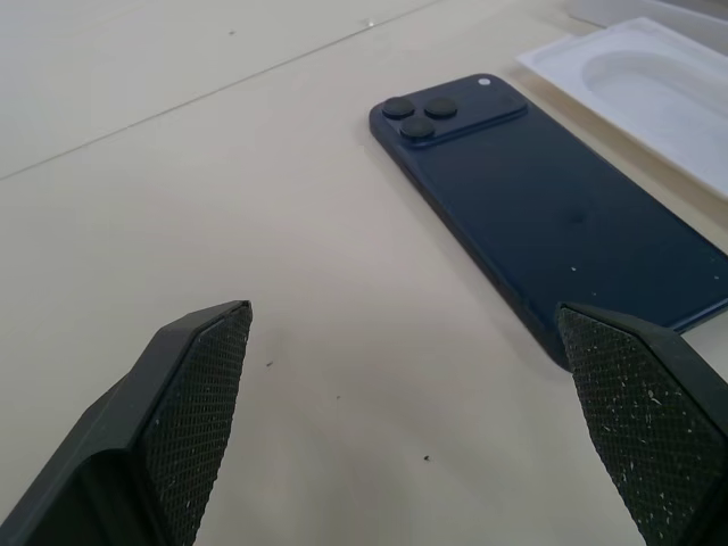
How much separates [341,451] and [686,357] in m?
0.080

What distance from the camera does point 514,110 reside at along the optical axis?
205 mm

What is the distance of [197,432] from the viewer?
71 mm

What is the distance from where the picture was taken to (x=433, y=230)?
0.581 ft

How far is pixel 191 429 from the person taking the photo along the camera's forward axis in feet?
0.227

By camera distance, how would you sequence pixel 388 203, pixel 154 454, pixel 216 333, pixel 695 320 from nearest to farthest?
pixel 154 454
pixel 216 333
pixel 695 320
pixel 388 203

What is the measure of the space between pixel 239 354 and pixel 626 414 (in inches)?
2.94

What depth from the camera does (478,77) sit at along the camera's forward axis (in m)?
0.224

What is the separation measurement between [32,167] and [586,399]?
257 mm

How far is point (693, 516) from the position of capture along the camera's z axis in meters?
0.060

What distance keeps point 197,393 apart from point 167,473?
1.3 cm

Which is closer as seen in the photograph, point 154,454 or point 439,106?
point 154,454

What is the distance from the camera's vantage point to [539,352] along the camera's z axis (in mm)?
138

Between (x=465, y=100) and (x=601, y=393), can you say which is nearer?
(x=601, y=393)

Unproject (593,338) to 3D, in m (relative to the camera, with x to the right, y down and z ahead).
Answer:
(0.045, 0.012, 0.088)

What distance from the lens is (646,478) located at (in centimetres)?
7.1

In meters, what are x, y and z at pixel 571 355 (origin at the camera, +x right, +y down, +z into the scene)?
(0.046, 0.018, 0.099)
